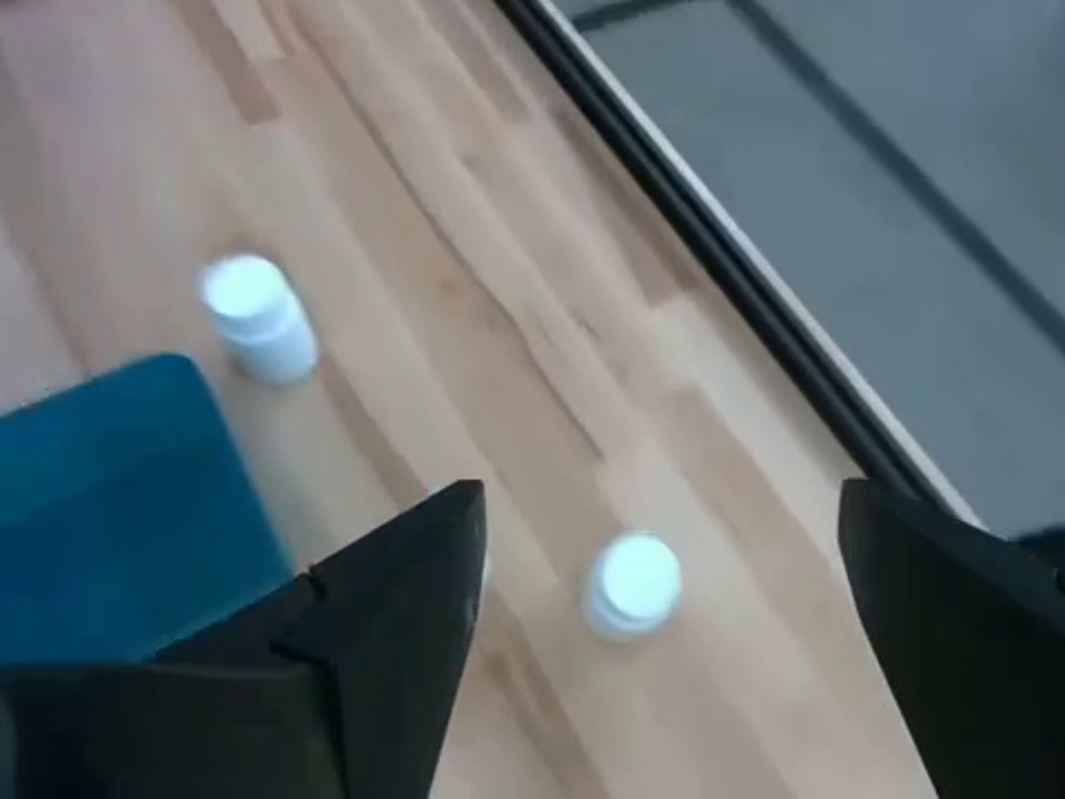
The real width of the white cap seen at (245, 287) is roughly 0.036 metres.
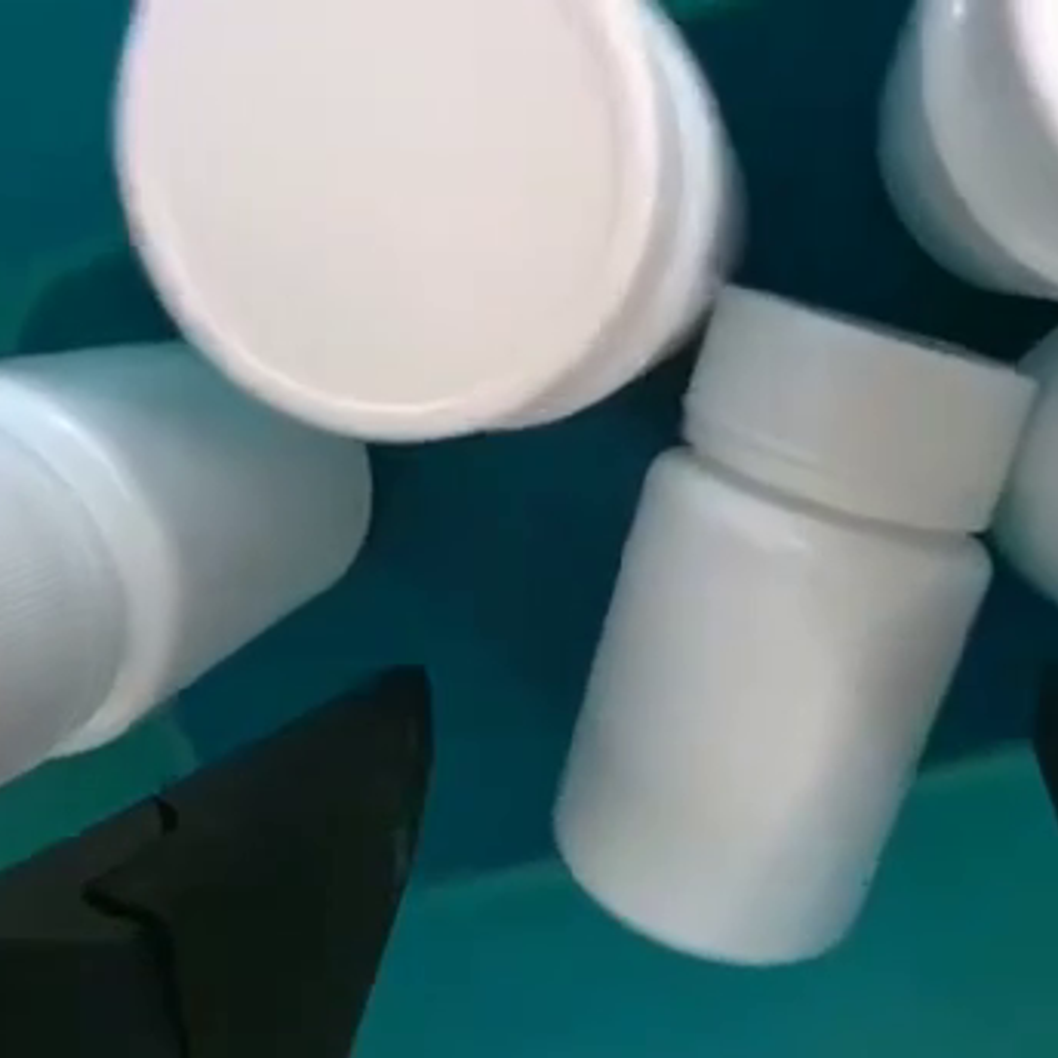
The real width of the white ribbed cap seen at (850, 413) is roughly 0.016 metres.
